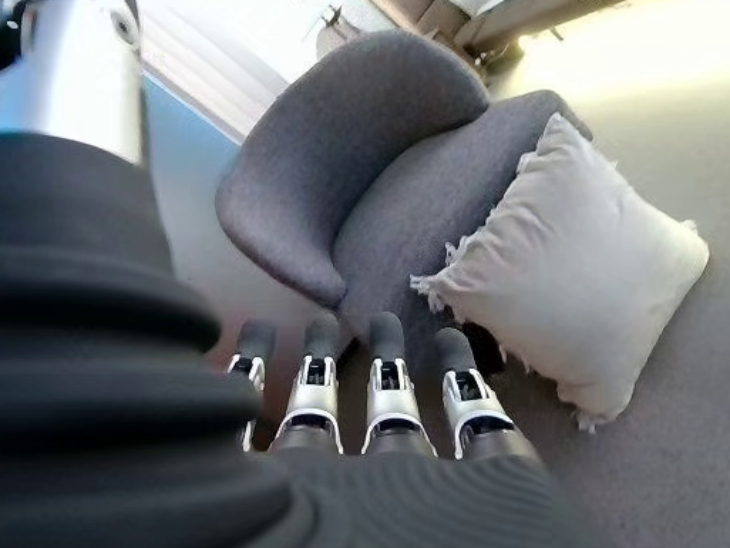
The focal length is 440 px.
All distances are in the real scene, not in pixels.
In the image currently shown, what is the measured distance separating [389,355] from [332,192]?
1.267 metres

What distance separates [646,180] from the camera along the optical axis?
1122 mm

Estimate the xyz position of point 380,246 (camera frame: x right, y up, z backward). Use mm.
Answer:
(34, 64, -1010)

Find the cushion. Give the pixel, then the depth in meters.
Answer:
(584, 274), 0.766 meters

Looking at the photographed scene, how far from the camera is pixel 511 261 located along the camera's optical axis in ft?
2.510

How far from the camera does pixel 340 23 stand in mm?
2219

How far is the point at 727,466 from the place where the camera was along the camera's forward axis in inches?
27.94

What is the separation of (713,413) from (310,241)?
884 millimetres

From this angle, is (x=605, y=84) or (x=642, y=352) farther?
(x=605, y=84)

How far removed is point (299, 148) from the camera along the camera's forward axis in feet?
4.436

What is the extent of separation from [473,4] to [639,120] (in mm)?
1338

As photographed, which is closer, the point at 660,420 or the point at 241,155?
the point at 660,420

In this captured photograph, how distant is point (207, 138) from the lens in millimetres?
1388

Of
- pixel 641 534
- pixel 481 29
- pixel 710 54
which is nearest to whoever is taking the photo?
pixel 641 534

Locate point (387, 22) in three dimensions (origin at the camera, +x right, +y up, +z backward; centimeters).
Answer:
(12.1, 136.9, -230.8)

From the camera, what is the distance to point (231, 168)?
1322 mm

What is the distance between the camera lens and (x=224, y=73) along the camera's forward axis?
6.914 feet

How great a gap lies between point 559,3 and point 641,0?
0.273m
